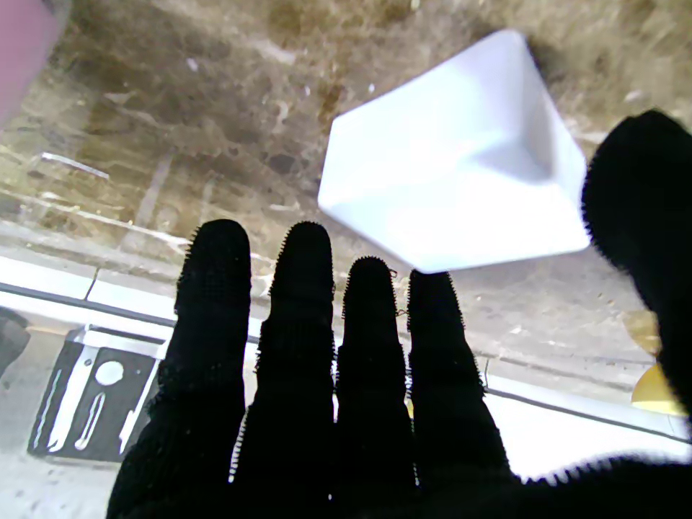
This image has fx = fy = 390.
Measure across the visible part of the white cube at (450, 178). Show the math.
Real size ≈ 5.6 cm
Opposite edges: (403, 85), (493, 263)
Size in the image = √((493 − 403)² + (263 − 85)²) = 199 px
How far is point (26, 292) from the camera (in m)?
0.343
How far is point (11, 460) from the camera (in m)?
0.289
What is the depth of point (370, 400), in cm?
12.0
